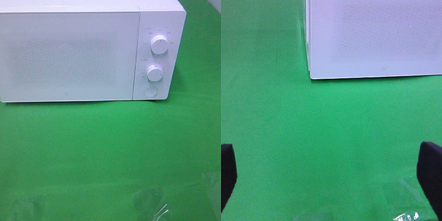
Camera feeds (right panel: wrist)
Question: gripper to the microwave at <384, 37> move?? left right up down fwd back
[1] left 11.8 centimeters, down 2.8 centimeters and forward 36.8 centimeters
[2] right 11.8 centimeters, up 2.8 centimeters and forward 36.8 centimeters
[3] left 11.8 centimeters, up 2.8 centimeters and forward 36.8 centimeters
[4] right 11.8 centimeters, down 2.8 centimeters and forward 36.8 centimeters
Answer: 2

